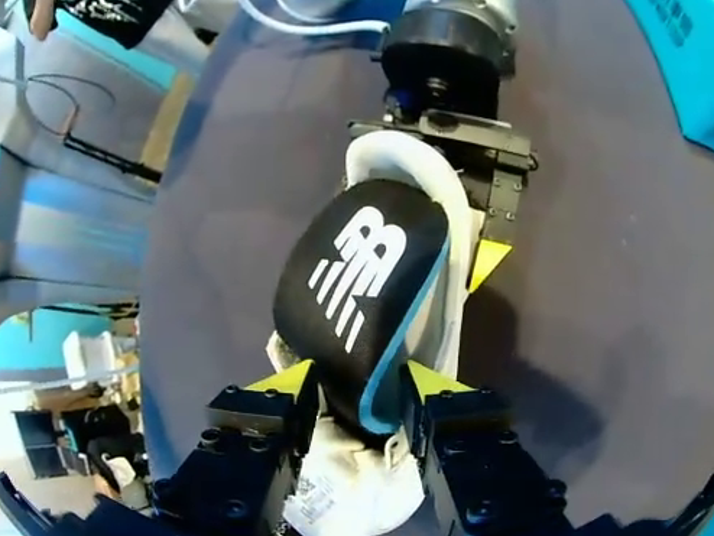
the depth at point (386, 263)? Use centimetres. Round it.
11 cm from the camera.
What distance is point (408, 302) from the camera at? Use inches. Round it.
Depth: 4 in.
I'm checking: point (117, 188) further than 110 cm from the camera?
no
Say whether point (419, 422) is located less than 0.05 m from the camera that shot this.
no
